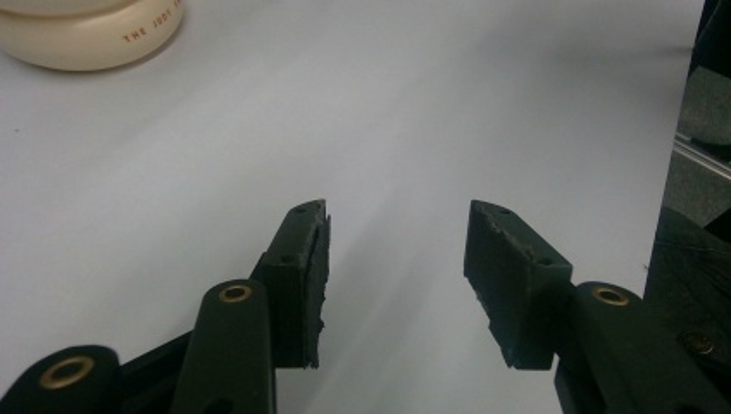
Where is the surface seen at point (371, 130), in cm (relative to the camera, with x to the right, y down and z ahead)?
(0.3, -4.4, 21.4)

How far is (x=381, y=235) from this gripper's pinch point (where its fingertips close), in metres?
0.07

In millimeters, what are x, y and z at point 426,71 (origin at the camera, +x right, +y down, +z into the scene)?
(40, -89, 245)

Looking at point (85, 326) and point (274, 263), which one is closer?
point (274, 263)

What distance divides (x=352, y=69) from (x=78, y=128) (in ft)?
0.50

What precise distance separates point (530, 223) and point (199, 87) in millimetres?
198

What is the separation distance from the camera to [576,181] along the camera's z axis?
0.22 metres

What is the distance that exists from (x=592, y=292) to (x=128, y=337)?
16.0 centimetres

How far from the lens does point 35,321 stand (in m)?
0.14

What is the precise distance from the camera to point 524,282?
7.3 centimetres

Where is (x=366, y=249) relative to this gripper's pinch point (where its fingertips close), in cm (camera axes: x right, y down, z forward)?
(-0.9, 1.3, 6.5)

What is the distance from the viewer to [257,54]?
230 mm

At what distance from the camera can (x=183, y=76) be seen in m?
0.21

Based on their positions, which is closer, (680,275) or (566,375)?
(566,375)

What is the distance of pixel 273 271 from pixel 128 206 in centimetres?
13.6

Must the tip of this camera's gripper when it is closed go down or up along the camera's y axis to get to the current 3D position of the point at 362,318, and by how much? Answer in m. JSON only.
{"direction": "down", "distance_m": 0.041}

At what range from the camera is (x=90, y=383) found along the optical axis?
51 mm

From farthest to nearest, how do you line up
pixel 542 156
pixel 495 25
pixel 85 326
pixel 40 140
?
pixel 495 25 → pixel 542 156 → pixel 40 140 → pixel 85 326

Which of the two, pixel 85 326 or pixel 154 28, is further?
pixel 154 28

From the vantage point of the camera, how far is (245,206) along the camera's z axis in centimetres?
18.0

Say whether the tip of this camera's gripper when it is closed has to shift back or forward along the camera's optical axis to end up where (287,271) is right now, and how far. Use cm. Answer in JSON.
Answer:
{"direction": "back", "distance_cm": 4.1}

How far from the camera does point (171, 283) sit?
0.520 feet

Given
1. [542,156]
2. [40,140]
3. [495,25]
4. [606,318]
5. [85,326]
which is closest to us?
[606,318]

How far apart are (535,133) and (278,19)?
0.18 meters

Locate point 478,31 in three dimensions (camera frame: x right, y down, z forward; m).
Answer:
(0.083, -0.129, 0.273)

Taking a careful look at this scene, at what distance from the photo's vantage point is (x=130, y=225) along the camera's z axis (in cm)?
16.8
